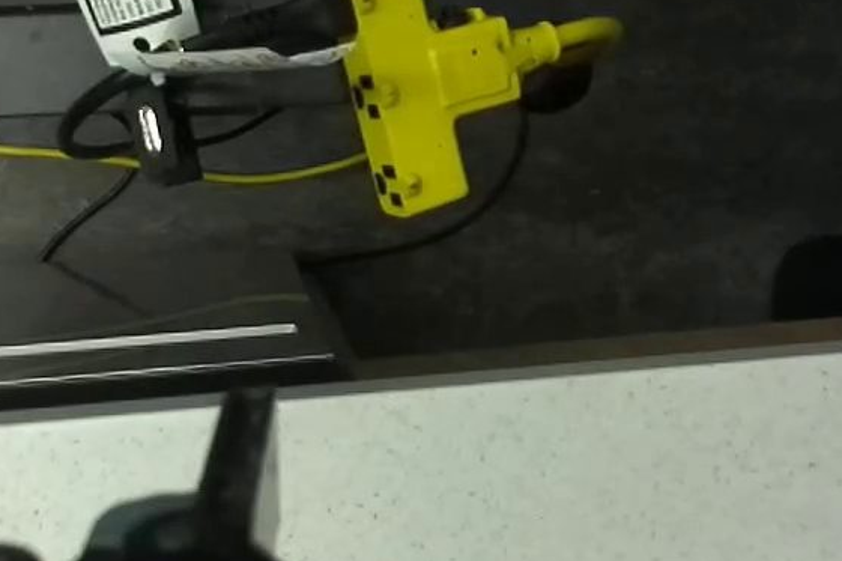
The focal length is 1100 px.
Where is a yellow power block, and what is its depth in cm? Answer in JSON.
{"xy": [427, 71], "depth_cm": 48.3}
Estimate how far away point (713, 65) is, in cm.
135.8
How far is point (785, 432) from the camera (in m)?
0.486
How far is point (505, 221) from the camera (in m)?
1.365
